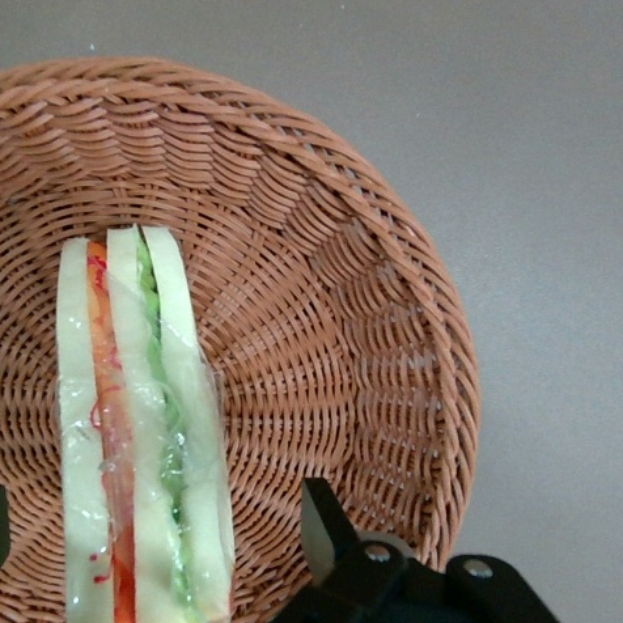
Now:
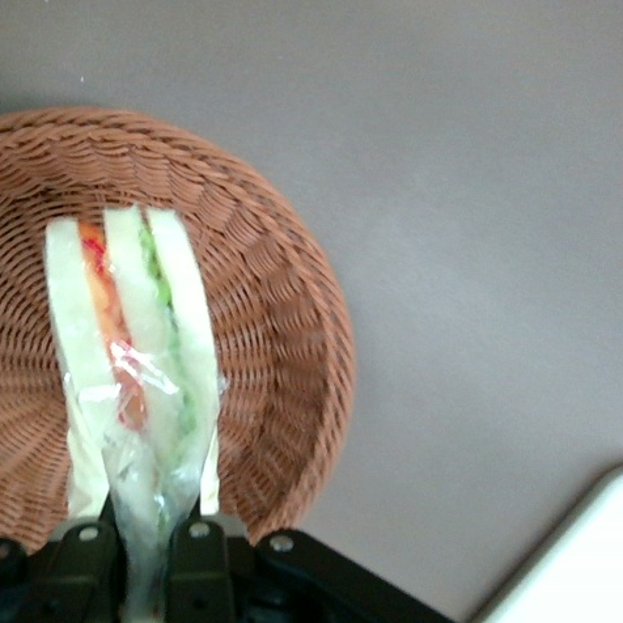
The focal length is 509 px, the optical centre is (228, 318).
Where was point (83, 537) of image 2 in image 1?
on the gripper
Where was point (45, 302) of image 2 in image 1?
[50, 333]
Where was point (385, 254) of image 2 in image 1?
[486, 250]
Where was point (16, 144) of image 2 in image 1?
[5, 113]
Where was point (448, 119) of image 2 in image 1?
[556, 73]
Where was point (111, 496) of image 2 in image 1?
moved
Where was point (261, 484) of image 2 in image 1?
hidden
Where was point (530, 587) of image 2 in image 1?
out of view
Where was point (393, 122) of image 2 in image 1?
[486, 81]
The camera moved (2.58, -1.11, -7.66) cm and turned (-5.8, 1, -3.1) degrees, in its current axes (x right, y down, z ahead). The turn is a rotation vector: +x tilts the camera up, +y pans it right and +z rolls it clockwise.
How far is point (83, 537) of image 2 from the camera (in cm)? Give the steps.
Match in image 1: it moves with the camera, so can't triangulate
Depth: about 11.3 cm
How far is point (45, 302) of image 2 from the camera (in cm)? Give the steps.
Match in image 1: (50, 333)
Lens distortion: small
Corrected for the turn = (50, 333) rotated by (5.8, -1, 3.1) degrees = (40, 271)
Shift in y = 271 - 302 = -31 px
Pixels from centre = 271 - 318 = -47 px
Depth = (focal length * move down - pixels from centre * move ahead) / shift = (509 * (-1.11) - (-47) * (-7.66)) / (-31) = (-564.99 - 360.02) / (-31) = -925.01 / (-31) = 29.8 cm
